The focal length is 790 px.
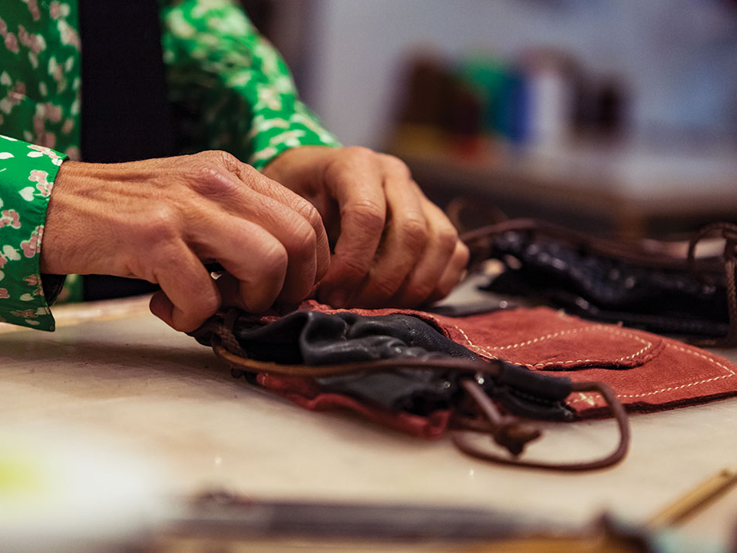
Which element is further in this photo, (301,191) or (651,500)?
(301,191)

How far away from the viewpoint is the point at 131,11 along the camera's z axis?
2.76 ft

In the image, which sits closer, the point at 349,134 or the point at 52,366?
the point at 52,366

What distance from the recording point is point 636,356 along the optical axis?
1.79 feet

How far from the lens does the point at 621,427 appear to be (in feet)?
1.35

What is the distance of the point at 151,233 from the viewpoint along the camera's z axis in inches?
18.6

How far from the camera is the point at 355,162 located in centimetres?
69

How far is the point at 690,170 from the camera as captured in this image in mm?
2373

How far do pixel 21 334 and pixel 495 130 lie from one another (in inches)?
94.1

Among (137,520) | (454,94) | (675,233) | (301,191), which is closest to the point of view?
(137,520)

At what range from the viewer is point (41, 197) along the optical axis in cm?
49

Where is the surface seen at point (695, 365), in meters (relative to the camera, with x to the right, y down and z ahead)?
(0.23, 0.06, 0.54)

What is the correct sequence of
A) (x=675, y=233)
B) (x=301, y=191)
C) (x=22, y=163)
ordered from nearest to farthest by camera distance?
1. (x=22, y=163)
2. (x=301, y=191)
3. (x=675, y=233)

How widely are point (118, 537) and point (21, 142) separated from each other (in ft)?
1.05

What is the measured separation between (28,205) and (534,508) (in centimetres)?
35

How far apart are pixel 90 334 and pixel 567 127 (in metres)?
2.65

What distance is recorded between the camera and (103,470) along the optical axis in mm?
364

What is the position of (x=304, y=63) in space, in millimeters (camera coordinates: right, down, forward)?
(-219, -728, 2685)

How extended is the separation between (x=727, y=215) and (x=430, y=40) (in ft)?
3.99

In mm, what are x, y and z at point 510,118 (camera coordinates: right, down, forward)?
(505, -560, 2778)

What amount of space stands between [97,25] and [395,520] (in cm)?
69

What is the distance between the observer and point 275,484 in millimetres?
355
